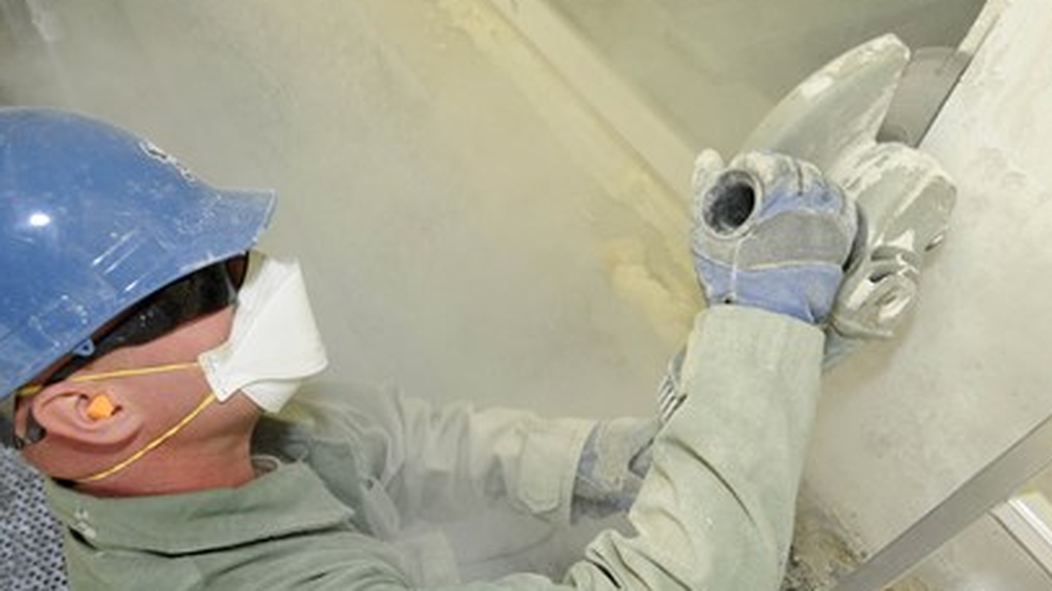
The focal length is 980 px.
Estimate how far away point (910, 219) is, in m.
0.566
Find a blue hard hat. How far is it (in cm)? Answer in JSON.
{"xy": [11, 255], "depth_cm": 59.3}
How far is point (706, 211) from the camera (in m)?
0.585
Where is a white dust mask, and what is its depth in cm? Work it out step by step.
Pixel: (268, 338)
Edges: (252, 397), (288, 263)
Size in pixels = sqrt((288 - 252)^2 + (397 - 263)^2) = 139 px
Real size: about 9.1 cm
Distance = focal length * real size / size in pixels = 980 * 9.1 / 139 = 64.2 cm
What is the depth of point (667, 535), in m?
0.552
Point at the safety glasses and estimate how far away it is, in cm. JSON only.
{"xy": [123, 335], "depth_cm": 62.3}
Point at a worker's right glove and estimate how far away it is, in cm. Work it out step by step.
Pixel: (770, 234)
Edges: (698, 159), (833, 304)
Size in pixels = sqrt((833 - 698)^2 + (304 - 159)^2) = 198 px
Real size: about 11.3 cm
Distance = focal length * real size / size in pixels = 980 * 11.3 / 198 = 55.9 cm
